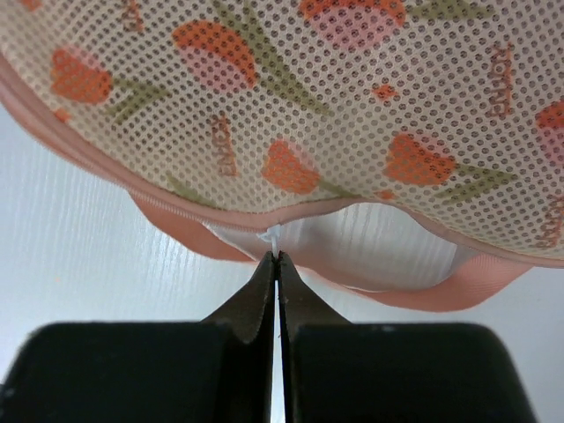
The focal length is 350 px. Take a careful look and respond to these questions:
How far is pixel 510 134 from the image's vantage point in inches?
4.48

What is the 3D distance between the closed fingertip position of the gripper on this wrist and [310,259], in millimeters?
33

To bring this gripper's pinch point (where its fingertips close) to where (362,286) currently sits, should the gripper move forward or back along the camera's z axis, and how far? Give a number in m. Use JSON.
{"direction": "forward", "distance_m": 0.031}

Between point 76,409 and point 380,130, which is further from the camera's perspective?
point 380,130

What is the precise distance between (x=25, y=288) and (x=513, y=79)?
0.26 m

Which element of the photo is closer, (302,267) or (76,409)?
(76,409)

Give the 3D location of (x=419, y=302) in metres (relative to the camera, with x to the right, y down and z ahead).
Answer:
(0.074, 0.048, 0.181)

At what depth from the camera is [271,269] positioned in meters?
0.12

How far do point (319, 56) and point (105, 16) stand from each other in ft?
0.23

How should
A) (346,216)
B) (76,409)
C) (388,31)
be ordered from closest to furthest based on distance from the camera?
(76,409), (388,31), (346,216)

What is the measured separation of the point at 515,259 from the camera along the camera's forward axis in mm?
130

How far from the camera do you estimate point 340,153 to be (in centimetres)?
11.8

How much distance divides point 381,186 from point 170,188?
74 millimetres

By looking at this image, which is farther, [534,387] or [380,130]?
[534,387]

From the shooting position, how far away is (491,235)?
0.12 m

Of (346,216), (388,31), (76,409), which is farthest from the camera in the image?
(346,216)

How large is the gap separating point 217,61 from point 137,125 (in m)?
0.04

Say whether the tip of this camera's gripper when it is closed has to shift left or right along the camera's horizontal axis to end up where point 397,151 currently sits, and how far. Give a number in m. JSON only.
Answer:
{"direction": "right", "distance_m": 0.041}

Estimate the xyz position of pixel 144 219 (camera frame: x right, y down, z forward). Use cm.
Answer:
(-7.5, 0.4, 19.0)

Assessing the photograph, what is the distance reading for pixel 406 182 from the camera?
0.392ft

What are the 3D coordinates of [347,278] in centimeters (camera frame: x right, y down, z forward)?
(3.5, 3.5, 18.0)

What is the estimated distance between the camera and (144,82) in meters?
0.12

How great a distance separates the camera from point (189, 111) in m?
0.12

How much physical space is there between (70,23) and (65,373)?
0.12 metres

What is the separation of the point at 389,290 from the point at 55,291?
0.19 meters

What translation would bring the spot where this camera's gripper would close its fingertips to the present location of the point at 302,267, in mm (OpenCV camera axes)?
(13, 8, 30)

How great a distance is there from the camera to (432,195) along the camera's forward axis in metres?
0.12
